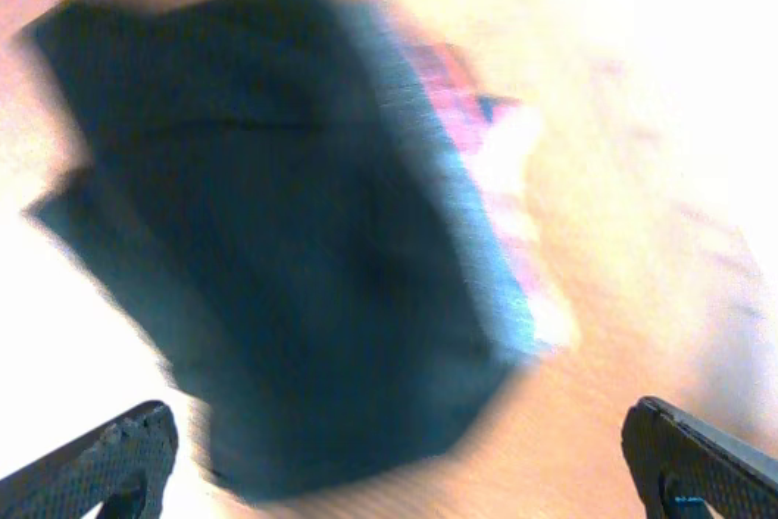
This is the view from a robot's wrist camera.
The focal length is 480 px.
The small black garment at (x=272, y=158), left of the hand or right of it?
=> left
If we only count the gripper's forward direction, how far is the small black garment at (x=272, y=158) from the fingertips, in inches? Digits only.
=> 5.1
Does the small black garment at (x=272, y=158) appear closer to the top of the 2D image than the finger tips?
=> yes
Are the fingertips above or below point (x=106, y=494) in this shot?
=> above
